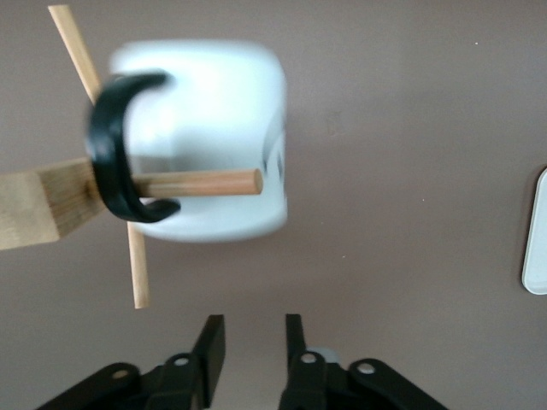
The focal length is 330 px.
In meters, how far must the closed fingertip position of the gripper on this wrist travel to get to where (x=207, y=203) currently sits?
0.069

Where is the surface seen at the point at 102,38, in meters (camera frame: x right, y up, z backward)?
(-0.208, 0.205, -0.394)

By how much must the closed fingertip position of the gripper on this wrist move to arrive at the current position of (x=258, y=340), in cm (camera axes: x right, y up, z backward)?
(-1.7, -14.3, -35.2)

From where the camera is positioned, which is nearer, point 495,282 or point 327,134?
point 327,134

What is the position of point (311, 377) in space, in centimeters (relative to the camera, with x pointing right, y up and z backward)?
(1.1, -5.4, -10.6)

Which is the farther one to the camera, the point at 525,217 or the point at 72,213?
the point at 525,217

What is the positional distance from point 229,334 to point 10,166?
374 mm

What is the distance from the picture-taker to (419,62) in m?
0.438

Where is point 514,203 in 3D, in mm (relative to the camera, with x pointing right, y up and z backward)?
(365, 8, -504)

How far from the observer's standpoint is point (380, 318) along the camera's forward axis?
529 millimetres

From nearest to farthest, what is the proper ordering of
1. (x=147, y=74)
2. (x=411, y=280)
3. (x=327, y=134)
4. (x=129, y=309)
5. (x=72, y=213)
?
(x=72, y=213)
(x=147, y=74)
(x=327, y=134)
(x=129, y=309)
(x=411, y=280)

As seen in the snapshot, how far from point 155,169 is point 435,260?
0.481m

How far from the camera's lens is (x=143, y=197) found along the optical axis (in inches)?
5.30

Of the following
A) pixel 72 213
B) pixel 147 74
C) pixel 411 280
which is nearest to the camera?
pixel 72 213

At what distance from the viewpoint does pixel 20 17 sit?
38.0cm

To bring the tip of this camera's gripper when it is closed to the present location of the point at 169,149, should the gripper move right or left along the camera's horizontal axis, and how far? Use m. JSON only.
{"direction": "left", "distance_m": 0.041}

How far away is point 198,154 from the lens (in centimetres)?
16.2

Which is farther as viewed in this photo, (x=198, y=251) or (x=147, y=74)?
(x=198, y=251)

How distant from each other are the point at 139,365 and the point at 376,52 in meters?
0.565

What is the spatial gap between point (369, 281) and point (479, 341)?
23.8cm

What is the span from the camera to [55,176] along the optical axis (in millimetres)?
116

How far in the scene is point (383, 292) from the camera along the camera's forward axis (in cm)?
51.8

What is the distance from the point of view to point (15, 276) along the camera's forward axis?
1.487 ft

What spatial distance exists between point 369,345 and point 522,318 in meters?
0.270

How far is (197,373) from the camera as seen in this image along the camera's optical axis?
110mm

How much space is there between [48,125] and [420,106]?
0.487m

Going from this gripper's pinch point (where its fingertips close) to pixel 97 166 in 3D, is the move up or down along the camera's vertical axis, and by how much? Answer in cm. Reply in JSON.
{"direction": "up", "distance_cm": 7.8}
